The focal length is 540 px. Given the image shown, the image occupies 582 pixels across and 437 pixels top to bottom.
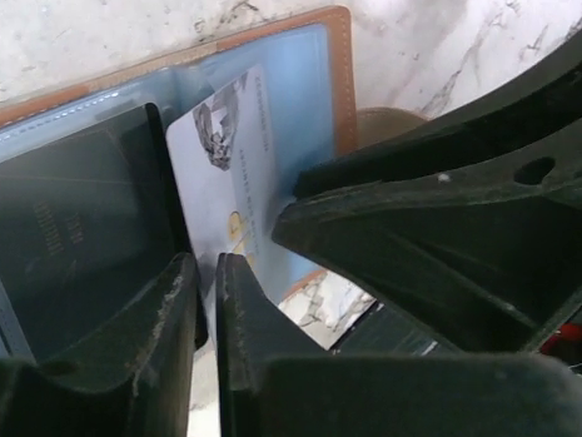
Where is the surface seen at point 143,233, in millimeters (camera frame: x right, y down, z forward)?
(-43, 4, 154)

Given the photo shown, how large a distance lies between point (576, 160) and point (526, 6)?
0.208 metres

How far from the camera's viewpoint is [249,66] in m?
0.165

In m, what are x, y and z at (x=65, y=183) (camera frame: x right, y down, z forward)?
(-0.057, -0.009, 0.132)

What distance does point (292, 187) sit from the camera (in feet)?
0.634

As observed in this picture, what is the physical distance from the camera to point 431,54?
24.5cm

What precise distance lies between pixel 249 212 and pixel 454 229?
62 millimetres

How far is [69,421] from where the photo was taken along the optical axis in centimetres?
4.4

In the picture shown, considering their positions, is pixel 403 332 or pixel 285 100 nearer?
pixel 285 100

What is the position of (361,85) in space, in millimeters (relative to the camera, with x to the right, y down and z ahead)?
(27, -52, 216)

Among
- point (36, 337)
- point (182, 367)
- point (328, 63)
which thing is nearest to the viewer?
point (182, 367)

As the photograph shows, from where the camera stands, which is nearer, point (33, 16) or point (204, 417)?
point (33, 16)

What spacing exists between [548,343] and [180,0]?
0.459ft

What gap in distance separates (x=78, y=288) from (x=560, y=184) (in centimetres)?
12.2

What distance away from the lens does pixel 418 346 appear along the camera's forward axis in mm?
323

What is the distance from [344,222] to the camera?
165 mm

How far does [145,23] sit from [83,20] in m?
0.018

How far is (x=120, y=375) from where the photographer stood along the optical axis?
68 mm

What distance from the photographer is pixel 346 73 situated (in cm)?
20.3

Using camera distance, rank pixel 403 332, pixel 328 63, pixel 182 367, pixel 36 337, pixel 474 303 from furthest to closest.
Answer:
pixel 403 332
pixel 328 63
pixel 474 303
pixel 36 337
pixel 182 367

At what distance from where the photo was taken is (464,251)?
0.158 metres

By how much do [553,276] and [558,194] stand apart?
2.9 cm

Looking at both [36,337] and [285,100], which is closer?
[36,337]
